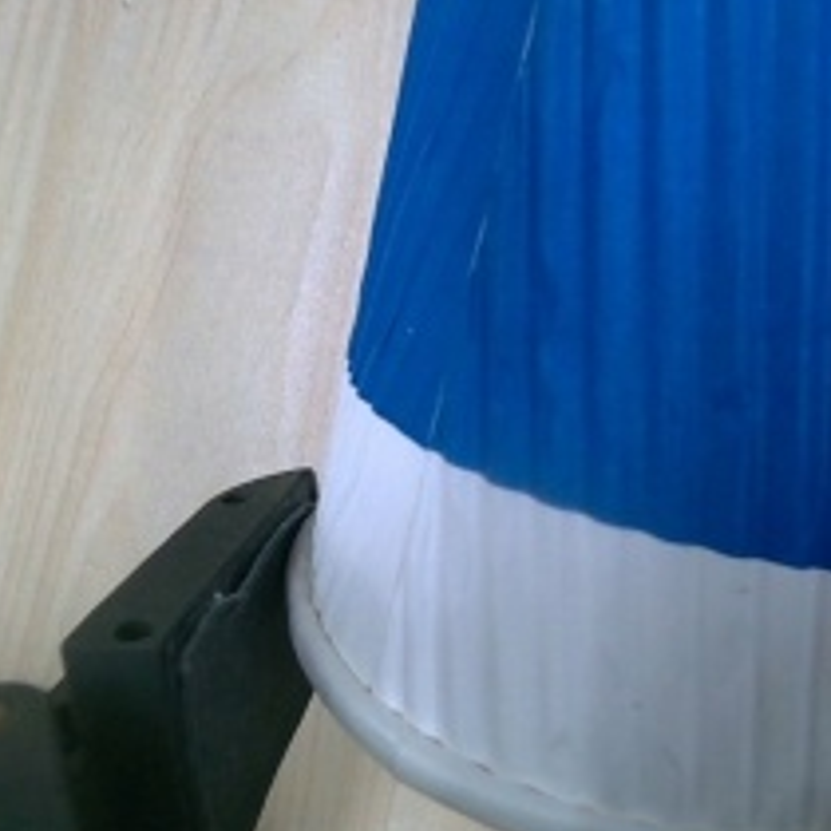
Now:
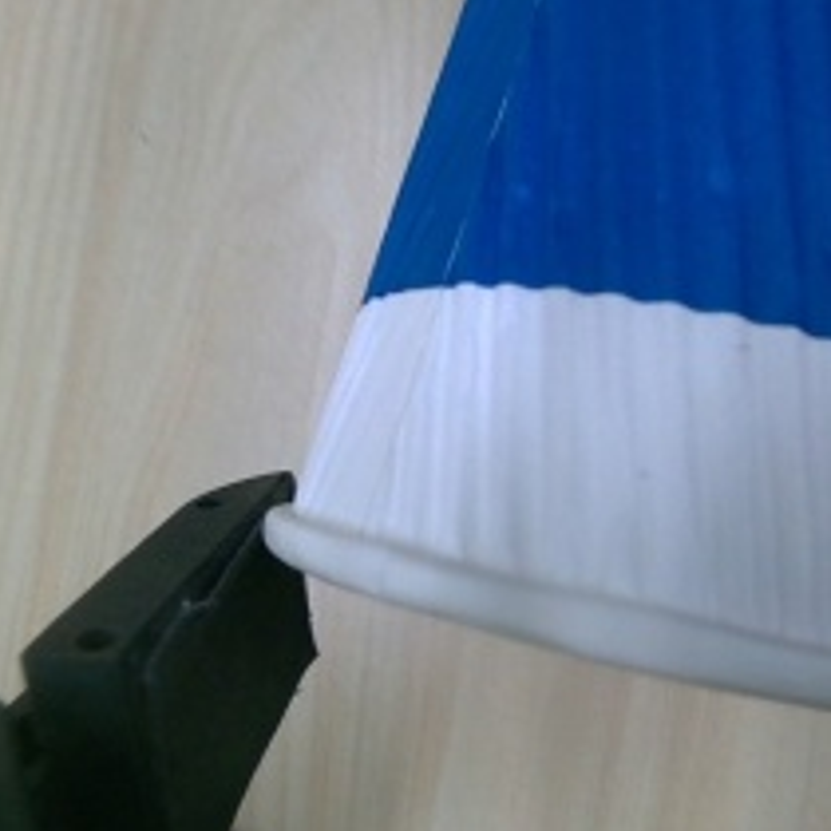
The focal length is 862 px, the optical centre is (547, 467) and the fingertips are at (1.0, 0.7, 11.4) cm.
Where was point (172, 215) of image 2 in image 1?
[152, 93]
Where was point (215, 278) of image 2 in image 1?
[196, 165]
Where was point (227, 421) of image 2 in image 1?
[198, 321]
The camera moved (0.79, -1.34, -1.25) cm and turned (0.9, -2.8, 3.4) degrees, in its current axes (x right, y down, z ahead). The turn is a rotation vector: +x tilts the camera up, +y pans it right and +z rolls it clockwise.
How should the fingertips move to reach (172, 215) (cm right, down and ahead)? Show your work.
Same point in image 1: (152, 93)
Lens distortion: small
Corrected for the turn = (152, 93) rotated by (-0.9, 2.8, -3.4) degrees = (184, 139)
Shift in y = 139 - 215 = -76 px
Pixels from centre = 139 - 467 = -328 px
Depth = (focal length · move down - pixels from centre · move ahead) / shift = (862 · (-1.34) - (-328) · (-1.25)) / (-76) = (-1155.08 - 410) / (-76) = -1565.08 / (-76) = 20.6 cm
Right of the camera = (x - centre x) · depth / focal length = (172 - 547) · 20.6 / 862 = -9.0 cm
Down from the camera = (y - centre y) · depth / focal length = (215 - 467) · 20.6 / 862 = -6.0 cm
From the fingertips = (right, down, depth) - fingertips = (-9.0, -6.0, 20.6) - (1.0, 0.7, 11.4) = (-10.0, -6.7, 9.2) cm
Between the fingers? no
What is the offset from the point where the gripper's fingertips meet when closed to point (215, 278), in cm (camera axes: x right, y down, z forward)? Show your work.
Same point in image 1: (196, 165)
Lens distortion: small
Corrected for the turn = (196, 165) rotated by (-0.9, 2.8, -3.4) degrees = (229, 205)
Shift in y = 205 - 278 = -73 px
Pixels from centre = 205 - 467 = -262 px
Depth = (focal length · move down - pixels from centre · move ahead) / shift = (862 · (-1.34) - (-262) · (-1.25)) / (-73) = (-1155.08 - 327.5) / (-73) = -1482.58 / (-73) = 20.3 cm
Right of the camera = (x - centre x) · depth / focal length = (215 - 547) · 20.3 / 862 = -7.8 cm
Down from the camera = (y - centre y) · depth / focal length = (278 - 467) · 20.3 / 862 = -4.5 cm
From the fingertips = (right, down, depth) - fingertips = (-7.8, -4.5, 20.3) - (1.0, 0.7, 11.4) = (-8.8, -5.2, 8.9) cm
Between the fingers? no
